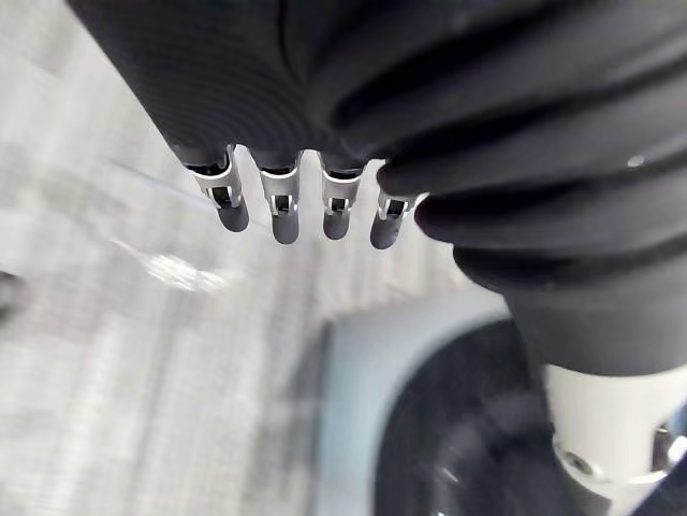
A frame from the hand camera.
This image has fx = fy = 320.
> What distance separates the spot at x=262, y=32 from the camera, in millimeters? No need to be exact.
65mm.
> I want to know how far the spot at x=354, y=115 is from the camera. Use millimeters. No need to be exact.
69mm.
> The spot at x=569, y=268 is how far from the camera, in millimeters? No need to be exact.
62mm.
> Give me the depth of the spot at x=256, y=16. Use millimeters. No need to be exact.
62mm.
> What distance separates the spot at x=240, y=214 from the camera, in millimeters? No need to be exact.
171mm.
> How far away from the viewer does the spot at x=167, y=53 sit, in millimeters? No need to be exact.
72mm.
